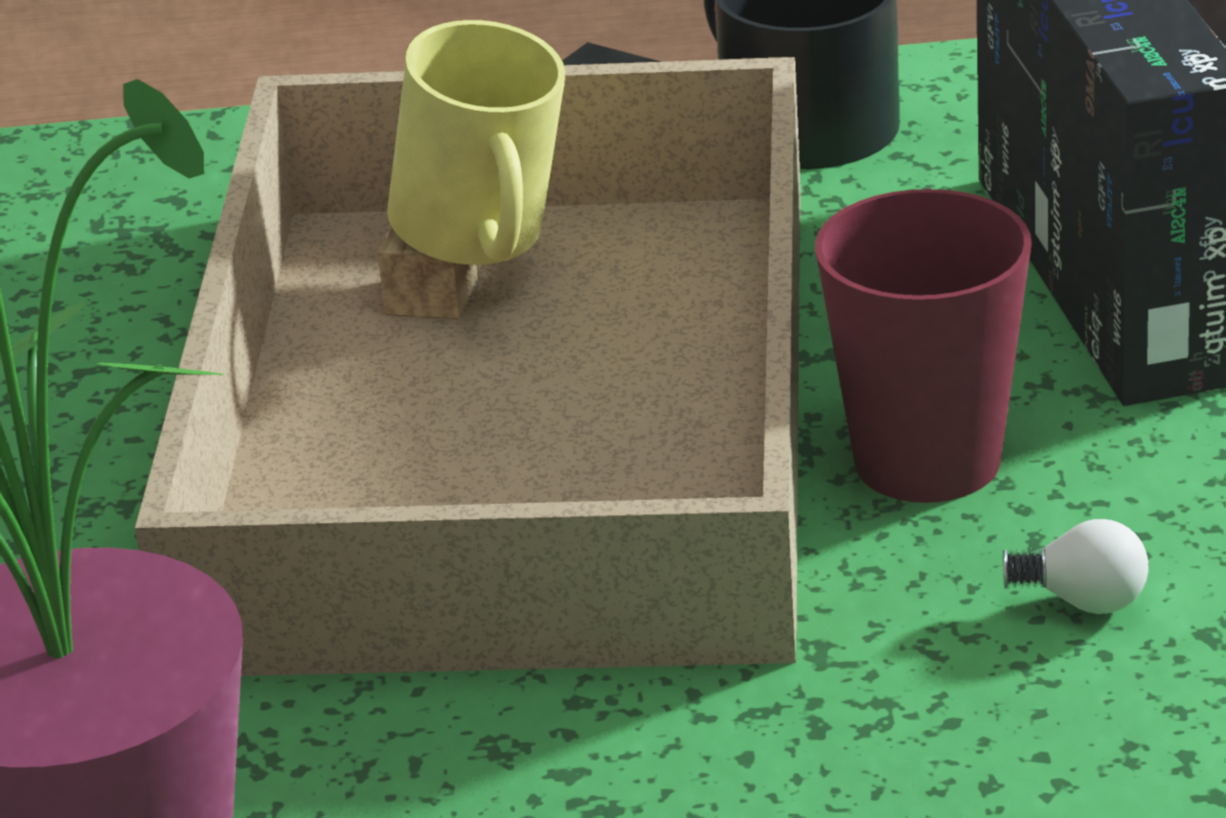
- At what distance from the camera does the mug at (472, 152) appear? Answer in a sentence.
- The mug at (472, 152) sits about 1.63 m away.
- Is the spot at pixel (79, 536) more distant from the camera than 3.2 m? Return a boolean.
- False
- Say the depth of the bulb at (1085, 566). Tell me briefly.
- About 1.46 m from the camera.
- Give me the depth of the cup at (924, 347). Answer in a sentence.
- It's about 1.50 m away.
